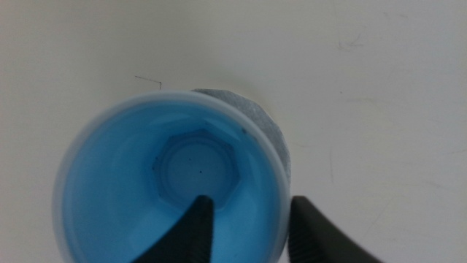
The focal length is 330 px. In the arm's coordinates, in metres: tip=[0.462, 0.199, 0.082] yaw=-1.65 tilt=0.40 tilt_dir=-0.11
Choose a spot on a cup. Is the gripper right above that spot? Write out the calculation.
Cup: at (131, 175)
Where the gripper would land: (246, 214)
Error right in the picture: about -0.046 m
Error up in the picture: about 0.015 m
Picture right, in the arm's axes = (cos(yaw), sin(yaw)) = (cos(-1.65), sin(-1.65)) = (-0.079, -0.997)
Picture up, in the arm's axes = (-sin(yaw), cos(yaw)) = (0.997, -0.079)
Move = error right * picture right + error up * picture up = -0.046 * (-0.079, -0.997) + 0.015 * (0.997, -0.079) = (0.019, 0.045) m
New position = tip + move = (0.462, 0.199) + (0.019, 0.045) = (0.481, 0.244) m
Distance to move = sqrt(0.019^2 + 0.045^2) = 0.049 m
Lined up (within 0.02 m)? 0.049 >= 0.02, so no
